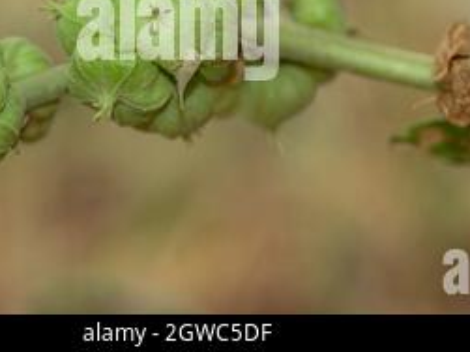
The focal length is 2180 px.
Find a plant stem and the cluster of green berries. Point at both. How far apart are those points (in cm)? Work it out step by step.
Plant stem: at (356, 57), depth ≈ 19.5 cm
Cluster of green berries: at (205, 79), depth ≈ 18.5 cm
Gap across the image ≈ 1.4 cm
Depth gap = 19.5 - 18.5 = 1.0 cm
Distance = sqrt(gap across the image^2 + depth gap^2) = sqrt(1.4^2 + 1.0^2) = 1.7 cm
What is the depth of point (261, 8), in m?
0.197
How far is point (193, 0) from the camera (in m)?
0.176
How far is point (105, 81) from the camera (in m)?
0.174
